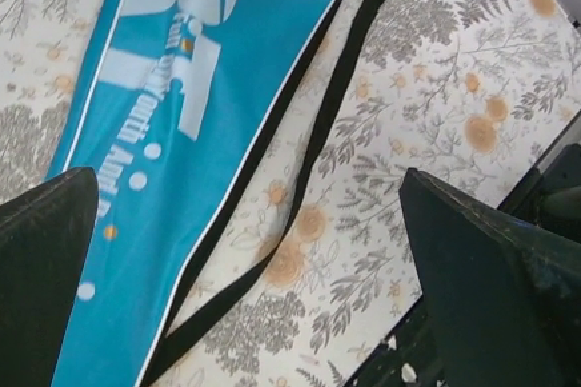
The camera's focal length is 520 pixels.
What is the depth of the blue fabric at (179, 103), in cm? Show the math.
Real span ≈ 14.6 cm
Endpoints: (83, 67), (258, 133)
Span in the image = sqrt((258 - 83)^2 + (133 - 67)^2) = 187 px
Distance from the camera = focal length * real span / span in the image = 520 * 14.6 / 187 = 40.6 cm
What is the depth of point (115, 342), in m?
0.33
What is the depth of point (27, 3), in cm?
41.0
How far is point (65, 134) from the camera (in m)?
0.38
